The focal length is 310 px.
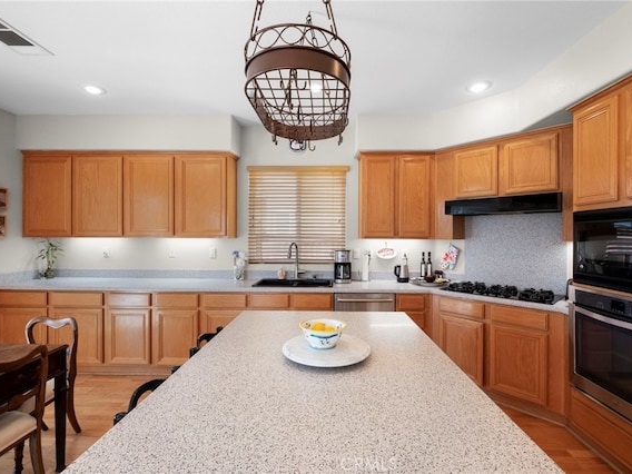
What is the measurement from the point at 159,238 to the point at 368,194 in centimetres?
244

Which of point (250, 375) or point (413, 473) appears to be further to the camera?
point (250, 375)

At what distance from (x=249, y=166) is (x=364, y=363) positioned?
2938mm

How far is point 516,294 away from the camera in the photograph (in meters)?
2.58

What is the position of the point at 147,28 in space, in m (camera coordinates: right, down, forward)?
(-1.05, -1.30, 1.95)

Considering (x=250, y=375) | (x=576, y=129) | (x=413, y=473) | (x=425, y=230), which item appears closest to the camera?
(x=413, y=473)

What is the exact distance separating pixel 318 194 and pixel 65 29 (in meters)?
2.43

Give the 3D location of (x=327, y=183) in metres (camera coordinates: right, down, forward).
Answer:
(0.14, -0.64, 3.61)

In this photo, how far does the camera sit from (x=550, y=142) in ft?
8.09

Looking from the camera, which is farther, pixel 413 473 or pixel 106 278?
pixel 106 278

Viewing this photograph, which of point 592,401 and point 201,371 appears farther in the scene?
point 592,401

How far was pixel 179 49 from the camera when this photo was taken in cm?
215

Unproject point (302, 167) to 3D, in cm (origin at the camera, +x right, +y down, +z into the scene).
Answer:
(-16, -81, 358)

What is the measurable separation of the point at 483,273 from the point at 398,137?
1658mm

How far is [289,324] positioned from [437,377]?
86 centimetres

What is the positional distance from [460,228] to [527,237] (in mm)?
600

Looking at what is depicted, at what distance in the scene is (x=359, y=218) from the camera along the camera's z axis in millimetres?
3326

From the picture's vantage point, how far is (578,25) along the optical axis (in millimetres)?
1838

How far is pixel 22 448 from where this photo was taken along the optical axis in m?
1.82

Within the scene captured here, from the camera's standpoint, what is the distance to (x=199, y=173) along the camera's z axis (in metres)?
3.35

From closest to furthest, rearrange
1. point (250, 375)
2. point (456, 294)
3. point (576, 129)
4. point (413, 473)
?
point (413, 473) < point (250, 375) < point (576, 129) < point (456, 294)

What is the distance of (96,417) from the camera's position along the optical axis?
2.43 m

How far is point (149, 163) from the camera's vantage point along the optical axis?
3.36m
